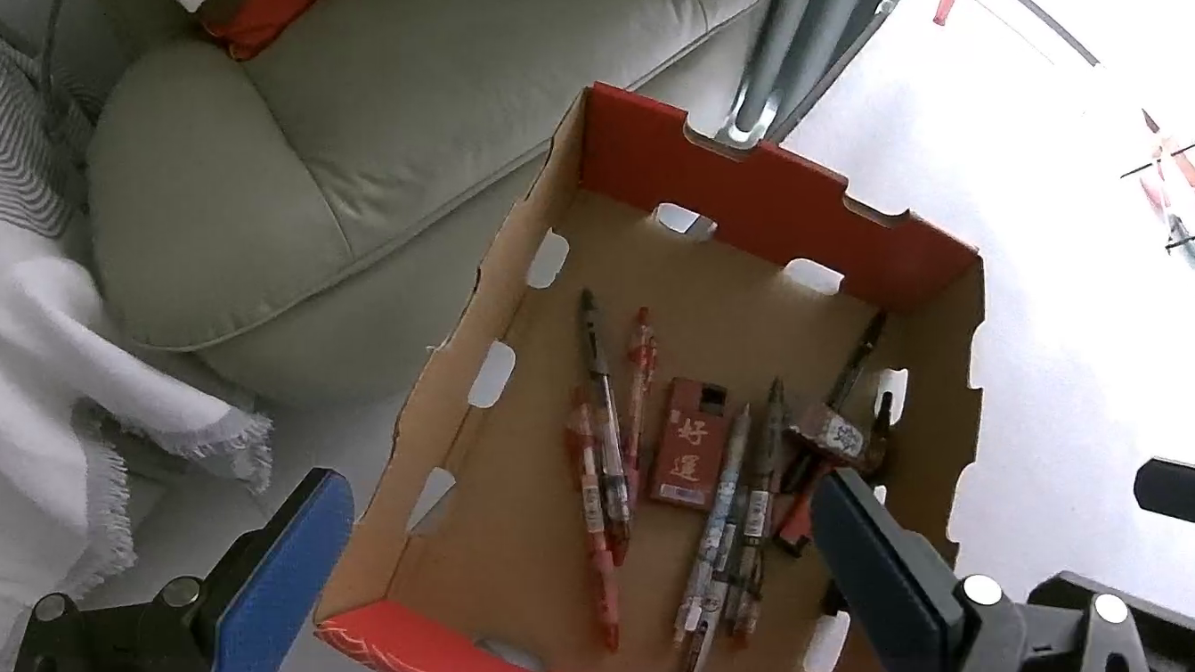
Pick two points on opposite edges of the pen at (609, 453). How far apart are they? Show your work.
Actual size ≈ 14.3 cm
Opposite edges: (588, 289), (623, 557)
Size in the image = √((623 - 588)² + (557 - 289)²) = 270 px
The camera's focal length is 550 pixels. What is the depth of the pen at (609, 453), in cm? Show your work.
Distance = focal length · actual size / size in the image = 550 · 14.3 / 270 = 29.1 cm
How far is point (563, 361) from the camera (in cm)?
29.0
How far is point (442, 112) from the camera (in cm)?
47.3
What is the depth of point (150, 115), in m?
0.43
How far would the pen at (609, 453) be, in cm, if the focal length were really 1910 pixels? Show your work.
Distance = focal length · actual size / size in the image = 1910 · 14.3 / 270 = 101.2 cm
